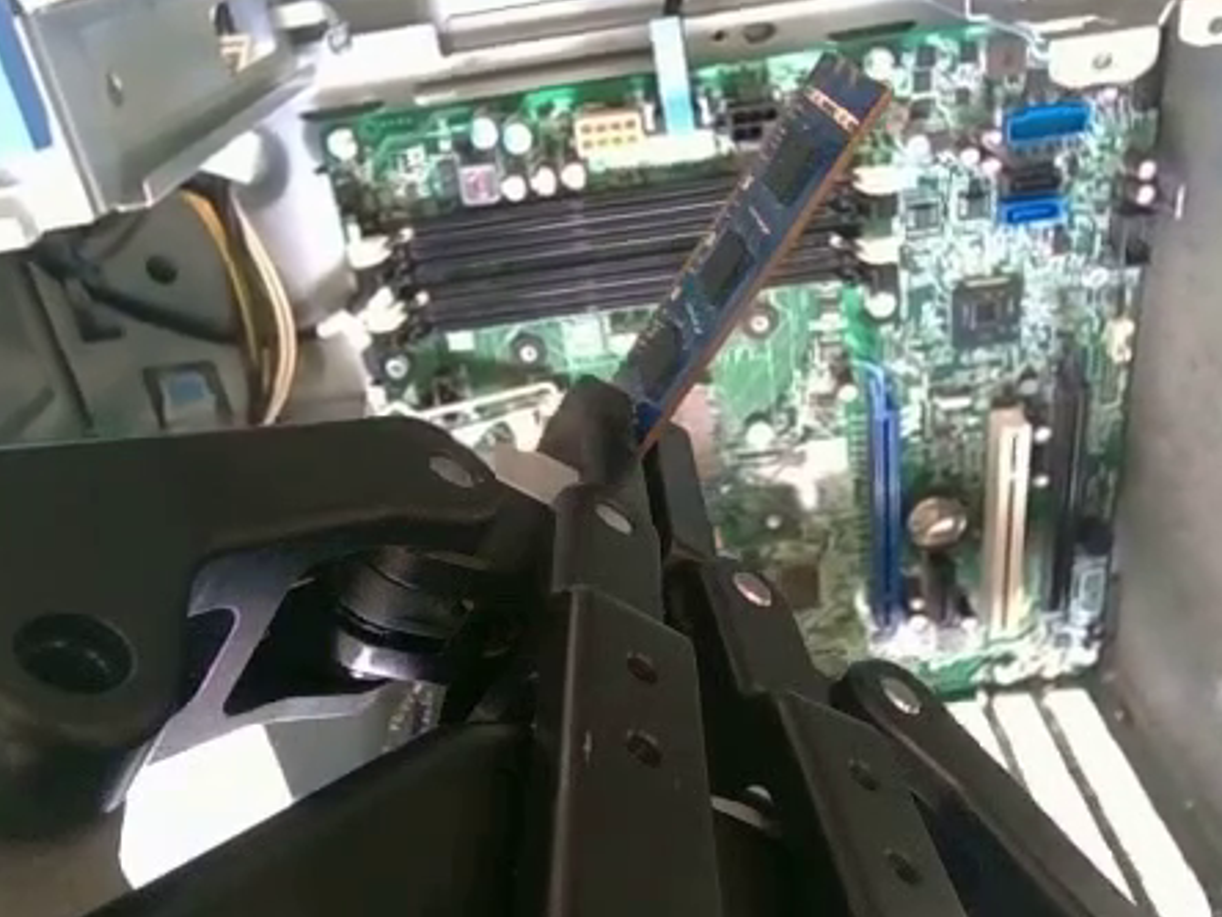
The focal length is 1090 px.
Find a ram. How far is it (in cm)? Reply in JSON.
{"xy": [763, 232], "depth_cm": 14.4}
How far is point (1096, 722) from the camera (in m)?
0.40
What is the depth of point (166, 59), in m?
0.22
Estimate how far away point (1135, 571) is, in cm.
37.9
